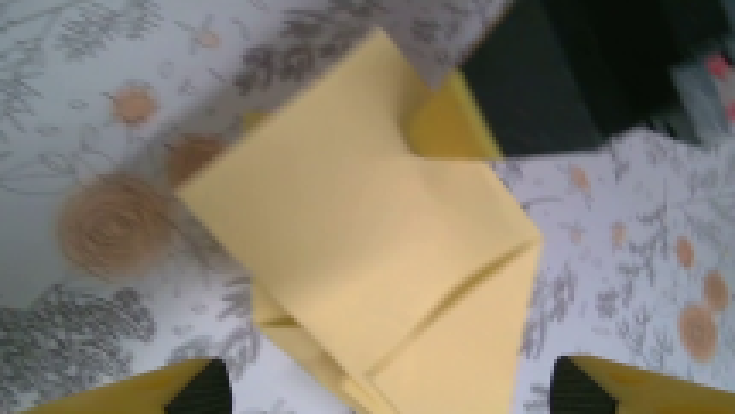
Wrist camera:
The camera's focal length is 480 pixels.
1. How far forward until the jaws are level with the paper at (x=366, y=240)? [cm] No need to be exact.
9 cm
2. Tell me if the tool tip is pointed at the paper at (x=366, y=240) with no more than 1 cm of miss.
no
